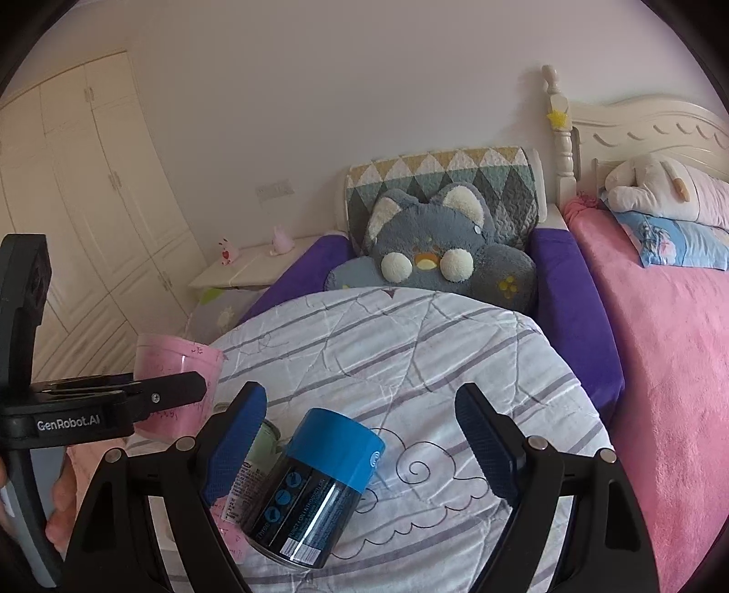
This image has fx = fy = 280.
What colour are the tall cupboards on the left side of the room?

The tall cupboards are white.

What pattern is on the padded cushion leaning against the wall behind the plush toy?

It has a pattern of triangles.

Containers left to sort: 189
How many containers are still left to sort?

There are 189 containers left to sort.

What's the camera's distance to point (x=460, y=115)?

Depth: 787 millimeters.

Q: distance between point (x=418, y=227) and point (x=501, y=331)?

I get 577 millimeters.

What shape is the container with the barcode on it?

A cylinder.

